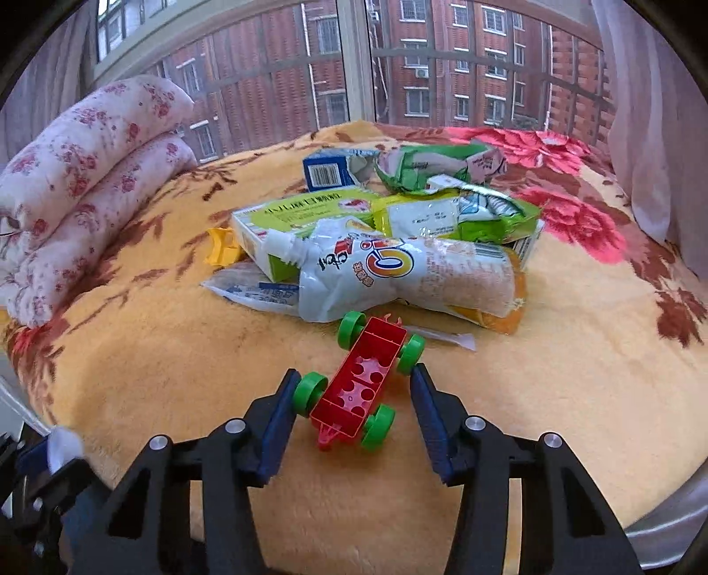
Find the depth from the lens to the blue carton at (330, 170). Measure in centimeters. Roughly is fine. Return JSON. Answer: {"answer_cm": 29}
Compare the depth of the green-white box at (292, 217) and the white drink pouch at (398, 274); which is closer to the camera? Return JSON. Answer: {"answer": "white drink pouch"}
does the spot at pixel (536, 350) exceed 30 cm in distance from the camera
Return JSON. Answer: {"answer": false}
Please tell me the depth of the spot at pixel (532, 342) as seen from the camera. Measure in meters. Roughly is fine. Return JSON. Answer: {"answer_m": 0.14}
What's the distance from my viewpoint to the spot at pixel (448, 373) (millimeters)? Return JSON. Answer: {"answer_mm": 131}
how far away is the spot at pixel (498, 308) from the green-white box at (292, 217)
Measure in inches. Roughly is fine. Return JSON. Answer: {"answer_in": 6}
